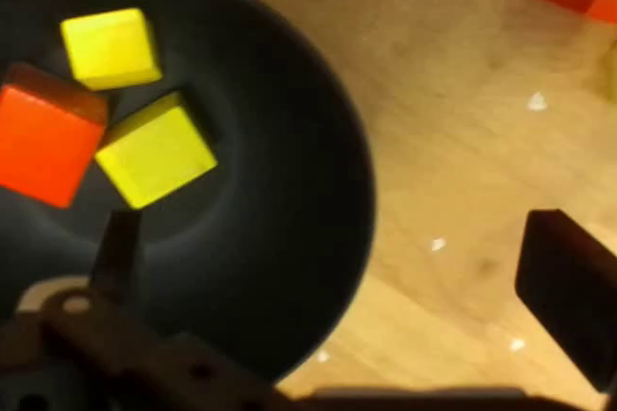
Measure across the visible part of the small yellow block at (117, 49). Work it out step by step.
Actual size ~ 2.9 cm
Endpoints: (68, 58), (153, 43)
Size in the image = sqrt((153 - 68)**2 + (58 - 43)**2) = 86 px
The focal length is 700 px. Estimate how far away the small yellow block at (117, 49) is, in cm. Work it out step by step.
Depth = focal length * actual size / size in the image = 700 * 2.9 / 86 = 23.6 cm
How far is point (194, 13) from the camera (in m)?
0.236
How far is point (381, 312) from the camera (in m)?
0.321
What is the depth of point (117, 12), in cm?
23.3
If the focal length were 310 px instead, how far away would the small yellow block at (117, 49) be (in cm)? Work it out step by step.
Depth = focal length * actual size / size in the image = 310 * 2.9 / 86 = 10.5 cm
